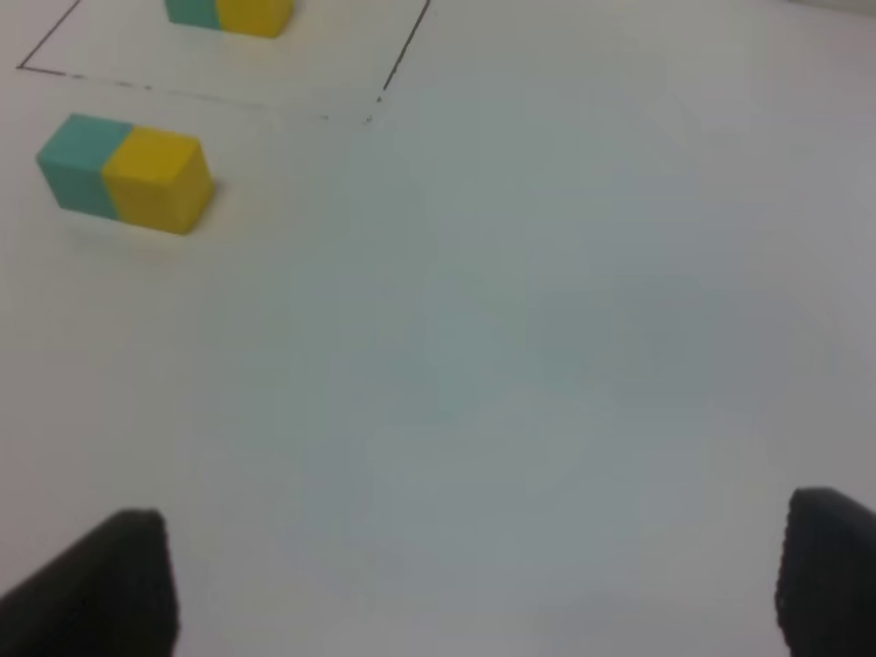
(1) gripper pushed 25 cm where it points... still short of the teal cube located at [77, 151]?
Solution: Yes
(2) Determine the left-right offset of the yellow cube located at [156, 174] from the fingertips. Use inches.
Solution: 5.7 in to the left
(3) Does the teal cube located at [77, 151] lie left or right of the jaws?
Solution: Left
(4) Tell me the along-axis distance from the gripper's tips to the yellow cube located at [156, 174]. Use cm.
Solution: 35.2 cm
